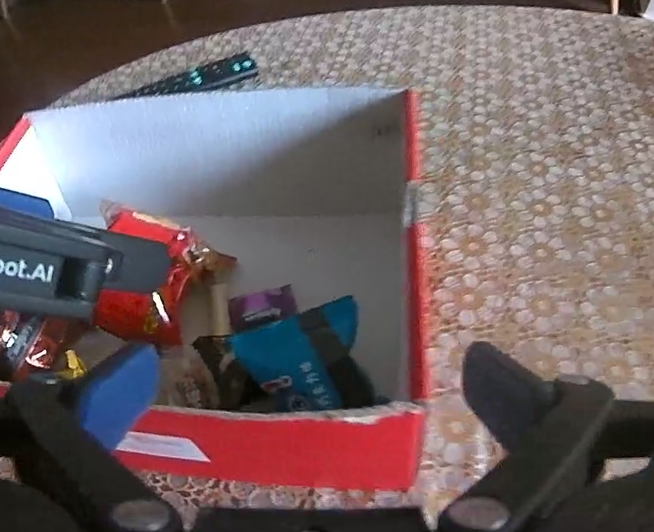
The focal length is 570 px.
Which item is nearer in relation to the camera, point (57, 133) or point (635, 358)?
point (635, 358)

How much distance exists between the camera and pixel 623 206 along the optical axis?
16.13 inches

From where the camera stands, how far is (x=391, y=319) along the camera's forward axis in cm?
36.3

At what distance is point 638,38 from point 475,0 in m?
1.22

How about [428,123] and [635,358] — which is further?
[428,123]

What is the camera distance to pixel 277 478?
28.6cm

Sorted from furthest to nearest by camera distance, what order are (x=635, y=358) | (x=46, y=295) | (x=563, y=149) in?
(x=563, y=149), (x=635, y=358), (x=46, y=295)

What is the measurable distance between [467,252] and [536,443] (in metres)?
0.33

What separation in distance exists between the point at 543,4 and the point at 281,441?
1.80m

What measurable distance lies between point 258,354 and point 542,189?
269 millimetres

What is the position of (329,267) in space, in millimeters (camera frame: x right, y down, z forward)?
(2, 1, 395)

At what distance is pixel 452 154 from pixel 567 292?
0.534 feet

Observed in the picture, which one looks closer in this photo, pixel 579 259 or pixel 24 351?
pixel 24 351

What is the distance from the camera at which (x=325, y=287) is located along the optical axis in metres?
0.39

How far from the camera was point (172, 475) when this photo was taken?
0.997ft

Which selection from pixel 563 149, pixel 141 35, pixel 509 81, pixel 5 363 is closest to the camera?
pixel 5 363

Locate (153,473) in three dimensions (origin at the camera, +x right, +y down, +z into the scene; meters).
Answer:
(-0.098, 0.120, 0.304)

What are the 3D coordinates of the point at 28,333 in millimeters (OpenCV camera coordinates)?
(-179, 44, 313)

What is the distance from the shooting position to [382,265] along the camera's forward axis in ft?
1.28

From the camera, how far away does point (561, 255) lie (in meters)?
0.39

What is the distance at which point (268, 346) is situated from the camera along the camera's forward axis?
0.30 metres

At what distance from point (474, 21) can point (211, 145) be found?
0.40 meters

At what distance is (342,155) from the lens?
0.38 m
